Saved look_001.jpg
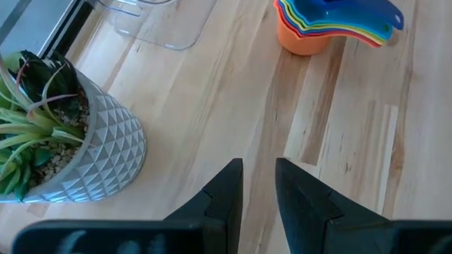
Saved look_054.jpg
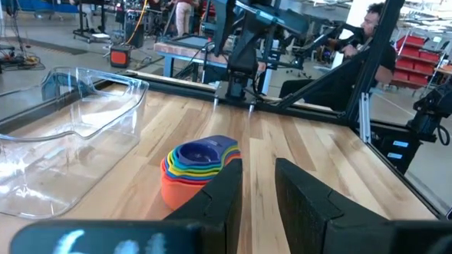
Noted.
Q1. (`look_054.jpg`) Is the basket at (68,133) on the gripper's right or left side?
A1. Left.

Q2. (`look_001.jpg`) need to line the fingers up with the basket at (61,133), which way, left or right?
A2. Left.

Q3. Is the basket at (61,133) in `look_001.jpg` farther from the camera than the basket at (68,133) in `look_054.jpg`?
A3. No.

